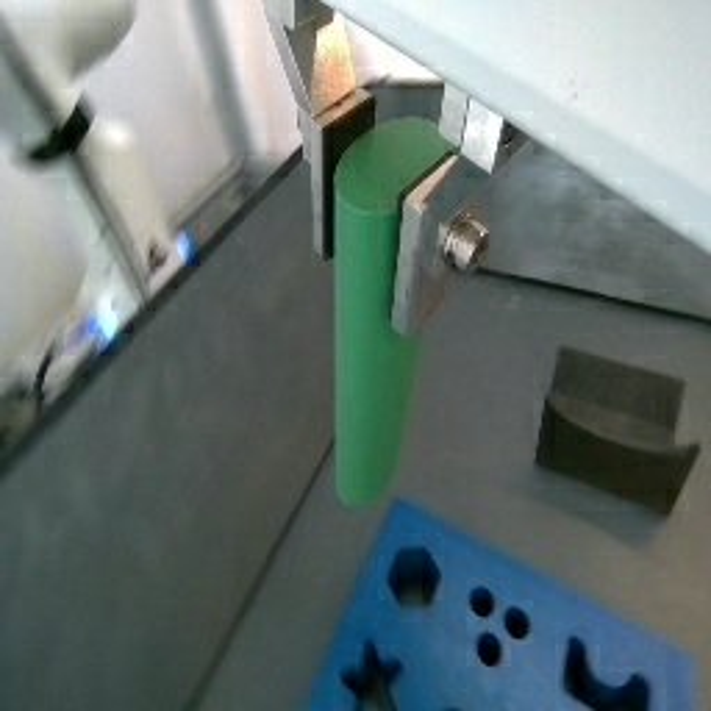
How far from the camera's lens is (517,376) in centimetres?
52.3

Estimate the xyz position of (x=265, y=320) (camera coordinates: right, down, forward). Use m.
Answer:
(-0.093, -0.032, 0.492)

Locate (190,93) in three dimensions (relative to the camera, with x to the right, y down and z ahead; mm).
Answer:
(-344, -437, 947)

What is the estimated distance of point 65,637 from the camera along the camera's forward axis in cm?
33.4

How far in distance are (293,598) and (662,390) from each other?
40.5 cm

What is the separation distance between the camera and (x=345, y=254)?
5.20 inches

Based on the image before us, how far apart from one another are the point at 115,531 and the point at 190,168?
0.78 meters

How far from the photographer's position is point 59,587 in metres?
0.34

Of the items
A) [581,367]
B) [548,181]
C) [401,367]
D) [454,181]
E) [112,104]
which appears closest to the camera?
[454,181]

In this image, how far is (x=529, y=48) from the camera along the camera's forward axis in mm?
69

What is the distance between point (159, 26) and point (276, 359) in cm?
68.8

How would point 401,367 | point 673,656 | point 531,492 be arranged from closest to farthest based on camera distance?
point 401,367 < point 673,656 < point 531,492

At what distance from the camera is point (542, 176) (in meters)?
0.60

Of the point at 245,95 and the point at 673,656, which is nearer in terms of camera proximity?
the point at 673,656

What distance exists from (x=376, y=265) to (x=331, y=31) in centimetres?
5.2

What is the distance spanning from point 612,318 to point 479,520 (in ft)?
0.95

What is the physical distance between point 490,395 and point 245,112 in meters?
0.81

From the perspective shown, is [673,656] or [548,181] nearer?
[673,656]

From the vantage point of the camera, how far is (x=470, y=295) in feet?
2.04

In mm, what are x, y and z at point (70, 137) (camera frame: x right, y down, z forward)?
(-309, -185, 481)

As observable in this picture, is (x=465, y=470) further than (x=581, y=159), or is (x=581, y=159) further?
(x=465, y=470)

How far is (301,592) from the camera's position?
1.372 ft

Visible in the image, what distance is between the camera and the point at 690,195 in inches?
2.43
